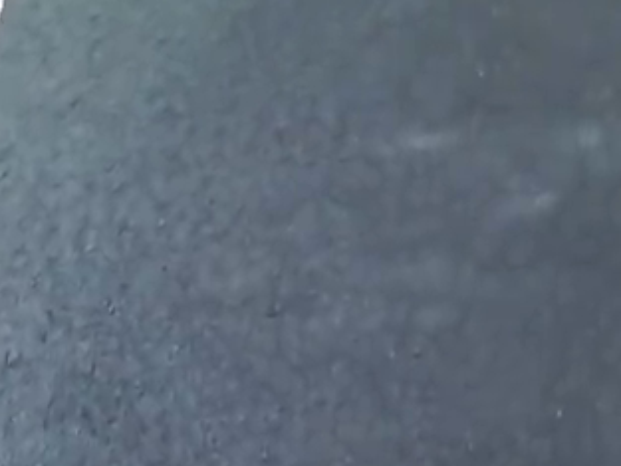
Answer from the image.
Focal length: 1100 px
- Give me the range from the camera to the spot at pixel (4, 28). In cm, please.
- 45.1 cm
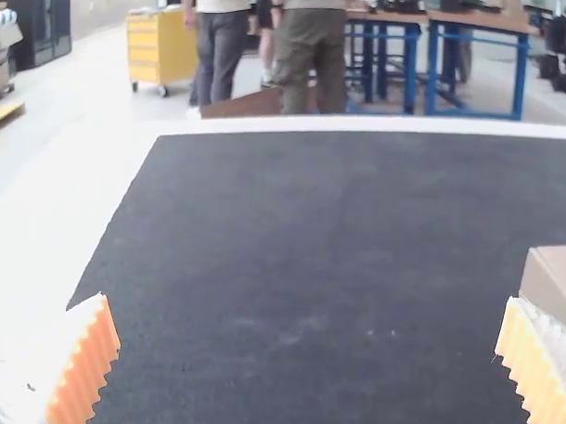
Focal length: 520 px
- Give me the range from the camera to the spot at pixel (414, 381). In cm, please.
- 36.6 cm
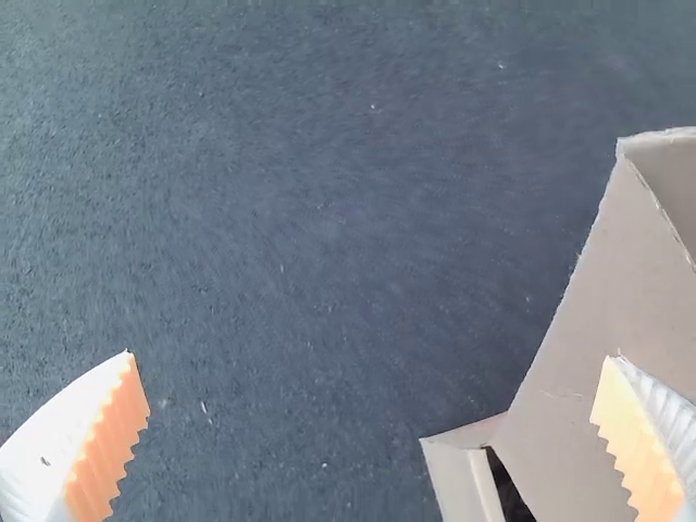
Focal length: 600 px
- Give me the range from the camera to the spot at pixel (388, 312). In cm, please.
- 28.1 cm
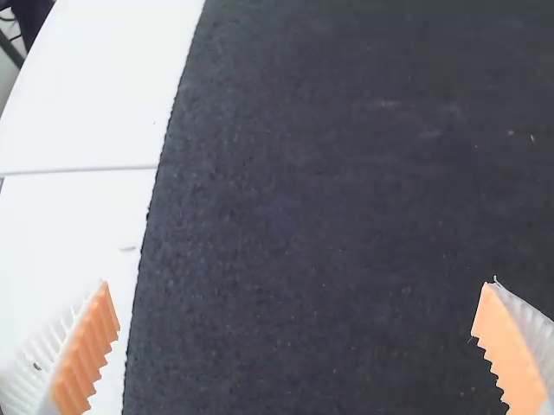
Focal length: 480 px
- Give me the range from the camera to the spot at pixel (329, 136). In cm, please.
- 36.9 cm
